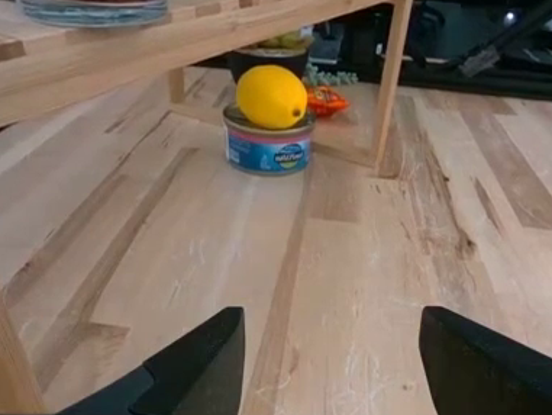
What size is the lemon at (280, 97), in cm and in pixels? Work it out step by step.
Physical span: about 5.9 cm
Opposite edges: (236, 97), (306, 97)
Apparent span = 306 - 236 = 70 px
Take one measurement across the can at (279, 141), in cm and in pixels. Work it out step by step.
Physical span: about 7.7 cm
Opposite edges: (226, 138), (311, 144)
Apparent span = sqrt((311 - 226)^2 + (144 - 138)^2) = 85 px
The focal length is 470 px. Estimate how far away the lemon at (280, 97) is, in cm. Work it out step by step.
Depth = focal length * physical span / apparent span = 470 * 5.9 / 70 = 39.6 cm
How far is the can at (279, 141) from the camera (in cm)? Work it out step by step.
Depth = focal length * physical span / apparent span = 470 * 7.7 / 85 = 42.6 cm
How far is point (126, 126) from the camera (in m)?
0.491
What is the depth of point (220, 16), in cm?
17.2
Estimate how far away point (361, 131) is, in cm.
51.6
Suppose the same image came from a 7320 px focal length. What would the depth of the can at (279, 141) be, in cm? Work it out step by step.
Depth = focal length * physical span / apparent span = 7320 * 7.7 / 85 = 663.1 cm
